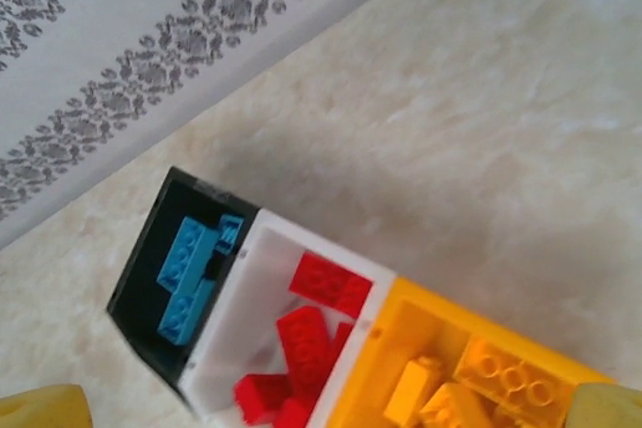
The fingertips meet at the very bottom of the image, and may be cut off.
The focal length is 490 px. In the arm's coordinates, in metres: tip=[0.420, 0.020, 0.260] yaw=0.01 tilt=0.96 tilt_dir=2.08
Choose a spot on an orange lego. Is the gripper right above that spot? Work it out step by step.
Orange lego: at (418, 383)
Spot straight below the gripper: (556, 402)
Gap right in the picture ≈ -0.077 m
Gap up in the picture ≈ 0.012 m
Picture right, in the arm's axes = (cos(yaw), sin(yaw)) = (cos(0.01), sin(0.01)) = (1.000, 0.010)
Picture up, in the arm's axes = (-sin(yaw), cos(yaw)) = (-0.010, 1.000)
Move = gap right × picture right + gap up × picture up = -0.077 × (1.000, 0.010) + 0.012 × (-0.010, 1.000) = (-0.077, 0.011) m
Goal = tip + move = (0.420, 0.020) + (-0.077, 0.011) = (0.343, 0.031) m
Distance to move = √((-0.077)² + 0.011²) = 0.078 m
Lined up (within 0.02 m)? 0.078 ≥ 0.02, so no
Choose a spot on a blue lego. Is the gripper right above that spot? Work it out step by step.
Blue lego: at (183, 311)
Spot straight below the gripper: (556, 402)
Gap right in the picture ≈ -0.307 m
Gap up in the picture ≈ 0.081 m
Picture right, in the arm's axes = (cos(yaw), sin(yaw)) = (cos(0.01), sin(0.01)) = (1.000, 0.010)
Picture up, in the arm's axes = (-sin(yaw), cos(yaw)) = (-0.010, 1.000)
Move = gap right × picture right + gap up × picture up = -0.307 × (1.000, 0.010) + 0.081 × (-0.010, 1.000) = (-0.308, 0.078) m
Goal = tip + move = (0.420, 0.020) + (-0.308, 0.078) = (0.112, 0.098) m
Distance to move = √((-0.308)² + 0.078²) = 0.318 m
Lined up (within 0.02 m)? 0.318 ≥ 0.02, so no
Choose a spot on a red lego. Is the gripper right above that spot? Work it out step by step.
Red lego: at (260, 393)
Spot straight below the gripper: (556, 402)
Gap right in the picture ≈ -0.194 m
Gap up in the picture ≈ 0.008 m
Picture right, in the arm's axes = (cos(yaw), sin(yaw)) = (cos(0.01), sin(0.01)) = (1.000, 0.010)
Picture up, in the arm's axes = (-sin(yaw), cos(yaw)) = (-0.010, 1.000)
Move = gap right × picture right + gap up × picture up = -0.194 × (1.000, 0.010) + 0.008 × (-0.010, 1.000) = (-0.194, 0.006) m
Goal = tip + move = (0.420, 0.020) + (-0.194, 0.006) = (0.226, 0.026) m
Distance to move = √((-0.194)² + 0.006²) = 0.194 m
Lined up (within 0.02 m)? 0.194 ≥ 0.02, so no
